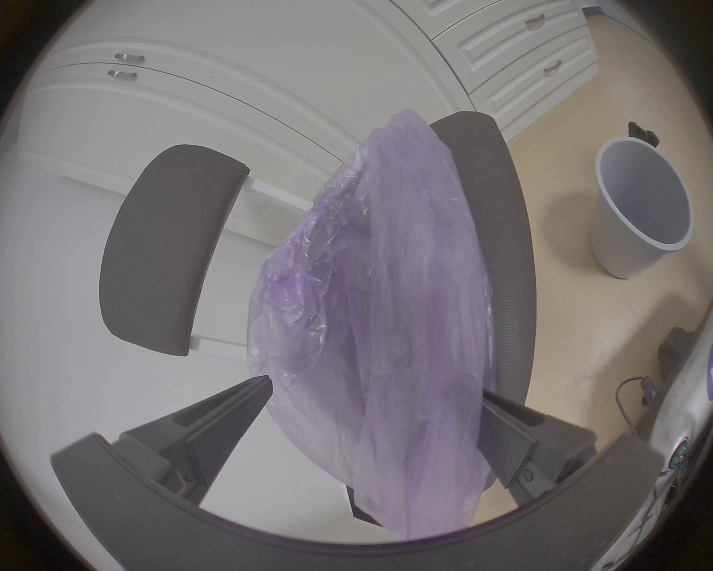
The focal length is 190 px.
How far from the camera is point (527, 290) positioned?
10.0cm

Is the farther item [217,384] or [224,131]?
[217,384]

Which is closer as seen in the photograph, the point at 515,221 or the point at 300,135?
the point at 515,221

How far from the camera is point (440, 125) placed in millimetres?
175

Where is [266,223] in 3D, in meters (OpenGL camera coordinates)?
(-0.308, 0.217, -0.603)

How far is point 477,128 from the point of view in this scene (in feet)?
0.468

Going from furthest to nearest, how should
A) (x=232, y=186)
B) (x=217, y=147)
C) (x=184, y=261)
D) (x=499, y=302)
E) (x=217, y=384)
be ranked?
(x=217, y=384), (x=217, y=147), (x=232, y=186), (x=184, y=261), (x=499, y=302)

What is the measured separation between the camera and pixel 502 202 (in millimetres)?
118

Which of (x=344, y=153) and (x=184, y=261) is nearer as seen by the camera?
(x=184, y=261)

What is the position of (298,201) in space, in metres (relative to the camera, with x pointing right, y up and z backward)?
(-0.132, 0.193, -0.402)

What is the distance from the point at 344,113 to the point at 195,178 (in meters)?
0.371

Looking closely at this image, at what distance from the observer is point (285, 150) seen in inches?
16.71

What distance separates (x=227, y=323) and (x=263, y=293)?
0.544 m

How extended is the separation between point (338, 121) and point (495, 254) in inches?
19.73

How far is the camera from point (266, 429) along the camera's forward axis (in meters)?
0.506

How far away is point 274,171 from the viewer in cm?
46.6

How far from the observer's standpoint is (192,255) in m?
0.260

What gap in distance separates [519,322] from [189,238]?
0.429m

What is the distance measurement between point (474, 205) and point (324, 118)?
0.462 metres

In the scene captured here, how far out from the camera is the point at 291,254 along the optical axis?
25.1cm

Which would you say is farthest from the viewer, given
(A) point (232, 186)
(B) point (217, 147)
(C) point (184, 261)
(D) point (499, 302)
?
(B) point (217, 147)

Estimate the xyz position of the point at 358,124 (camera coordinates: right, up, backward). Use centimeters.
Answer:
(0.5, 41.8, -40.6)

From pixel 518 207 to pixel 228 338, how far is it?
813 mm
